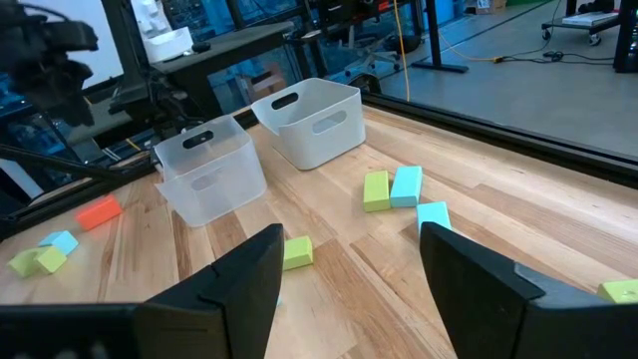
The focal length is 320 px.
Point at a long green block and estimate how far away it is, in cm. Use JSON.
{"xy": [377, 180], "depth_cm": 39.7}
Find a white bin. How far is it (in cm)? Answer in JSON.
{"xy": [213, 175], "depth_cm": 42.6}
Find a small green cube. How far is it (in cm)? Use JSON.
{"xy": [297, 247], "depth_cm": 33.8}
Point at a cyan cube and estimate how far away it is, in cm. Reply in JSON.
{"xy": [61, 239], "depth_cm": 48.8}
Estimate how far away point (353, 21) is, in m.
2.31
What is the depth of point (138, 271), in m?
0.41
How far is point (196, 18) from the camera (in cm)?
311.2
